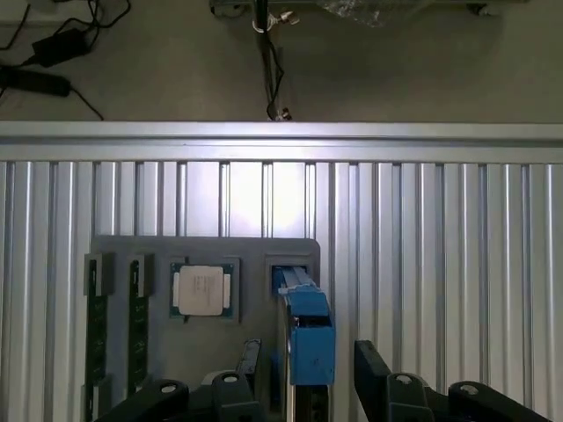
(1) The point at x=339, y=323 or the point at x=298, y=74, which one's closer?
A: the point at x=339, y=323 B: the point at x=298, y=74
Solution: A
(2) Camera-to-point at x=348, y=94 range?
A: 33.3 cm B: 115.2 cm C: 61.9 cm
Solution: B
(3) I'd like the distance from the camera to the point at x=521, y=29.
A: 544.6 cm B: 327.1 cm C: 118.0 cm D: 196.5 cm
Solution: C
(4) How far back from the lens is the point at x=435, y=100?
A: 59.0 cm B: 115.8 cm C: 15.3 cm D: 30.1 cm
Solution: B
